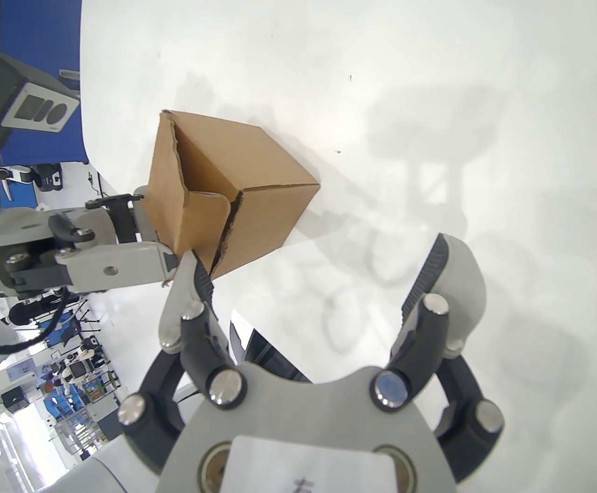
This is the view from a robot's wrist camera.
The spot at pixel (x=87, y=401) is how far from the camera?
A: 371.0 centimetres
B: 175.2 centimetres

A

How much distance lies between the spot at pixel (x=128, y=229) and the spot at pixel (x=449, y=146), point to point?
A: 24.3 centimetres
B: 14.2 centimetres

A

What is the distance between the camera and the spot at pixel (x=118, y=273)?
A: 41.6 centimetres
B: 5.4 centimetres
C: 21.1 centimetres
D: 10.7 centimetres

D

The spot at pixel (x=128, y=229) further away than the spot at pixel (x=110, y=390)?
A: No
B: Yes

A

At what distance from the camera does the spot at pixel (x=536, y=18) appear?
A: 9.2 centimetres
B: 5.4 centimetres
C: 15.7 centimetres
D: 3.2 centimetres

A

